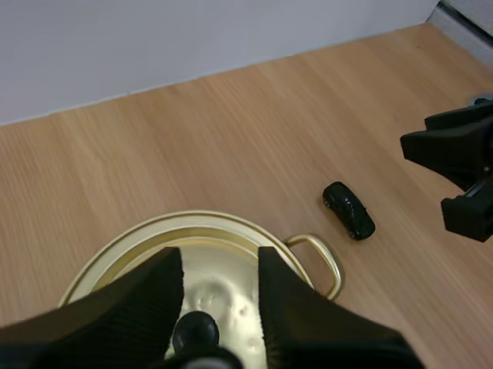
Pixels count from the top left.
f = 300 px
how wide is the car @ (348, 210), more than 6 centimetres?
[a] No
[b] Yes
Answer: a
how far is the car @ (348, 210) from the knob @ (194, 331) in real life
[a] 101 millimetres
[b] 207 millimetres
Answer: b
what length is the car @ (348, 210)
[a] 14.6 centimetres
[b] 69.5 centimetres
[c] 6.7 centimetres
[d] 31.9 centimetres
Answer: c
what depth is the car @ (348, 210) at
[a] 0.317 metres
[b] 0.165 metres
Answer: a
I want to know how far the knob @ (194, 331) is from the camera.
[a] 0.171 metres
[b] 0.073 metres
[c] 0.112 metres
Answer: a
